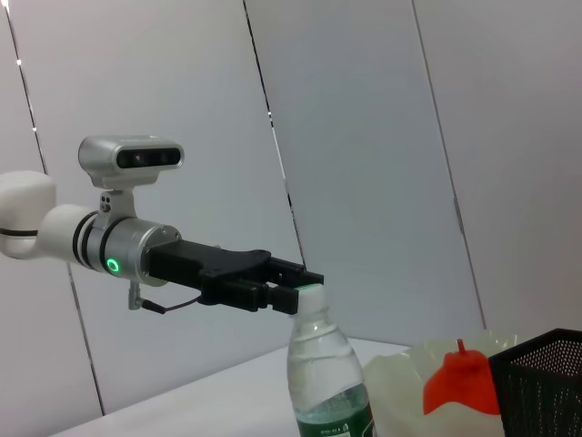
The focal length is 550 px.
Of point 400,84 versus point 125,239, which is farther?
point 400,84

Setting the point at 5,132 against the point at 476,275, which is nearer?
the point at 476,275

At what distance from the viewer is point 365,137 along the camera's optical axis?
853 millimetres

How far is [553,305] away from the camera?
0.638 metres

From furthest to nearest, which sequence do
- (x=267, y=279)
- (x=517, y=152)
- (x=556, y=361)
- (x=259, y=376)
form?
1. (x=259, y=376)
2. (x=517, y=152)
3. (x=267, y=279)
4. (x=556, y=361)

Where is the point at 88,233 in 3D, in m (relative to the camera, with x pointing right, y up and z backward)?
(-0.192, -0.013, -0.512)

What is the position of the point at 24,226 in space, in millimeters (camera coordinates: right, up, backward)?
(-270, -6, -551)

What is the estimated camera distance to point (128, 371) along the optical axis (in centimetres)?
91.1

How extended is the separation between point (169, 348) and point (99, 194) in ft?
0.934

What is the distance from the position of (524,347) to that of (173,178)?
705 mm

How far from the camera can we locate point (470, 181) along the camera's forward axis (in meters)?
0.698

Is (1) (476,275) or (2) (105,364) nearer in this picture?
(1) (476,275)

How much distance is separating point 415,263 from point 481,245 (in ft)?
0.427

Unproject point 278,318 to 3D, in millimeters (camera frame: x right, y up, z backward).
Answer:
(-35, -187, -1048)

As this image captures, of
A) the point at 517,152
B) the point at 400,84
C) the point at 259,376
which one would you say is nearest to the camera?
the point at 517,152

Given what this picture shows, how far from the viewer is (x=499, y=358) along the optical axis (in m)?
0.395

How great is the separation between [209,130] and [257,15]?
0.773ft

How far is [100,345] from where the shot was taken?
89.6cm

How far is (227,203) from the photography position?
1.018 metres

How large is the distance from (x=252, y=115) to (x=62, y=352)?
1.737 feet

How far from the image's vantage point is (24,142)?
86.7cm

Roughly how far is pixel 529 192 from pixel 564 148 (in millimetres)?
66

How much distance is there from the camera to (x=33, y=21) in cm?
88.7
